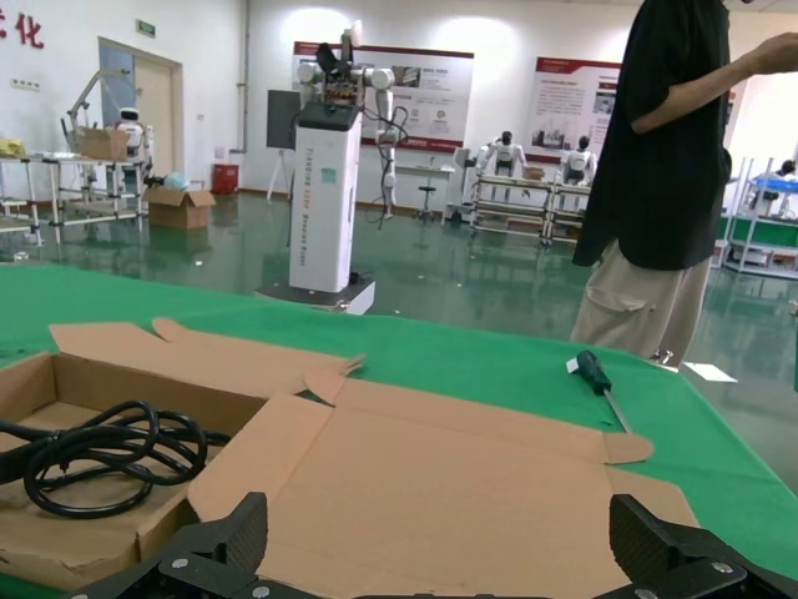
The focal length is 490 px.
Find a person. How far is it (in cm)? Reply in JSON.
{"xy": [667, 175], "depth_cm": 118.3}
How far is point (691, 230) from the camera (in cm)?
120.9
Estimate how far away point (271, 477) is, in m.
0.330
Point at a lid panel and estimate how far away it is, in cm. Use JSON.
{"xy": [437, 479], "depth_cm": 36.4}
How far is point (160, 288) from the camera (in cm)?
84.8
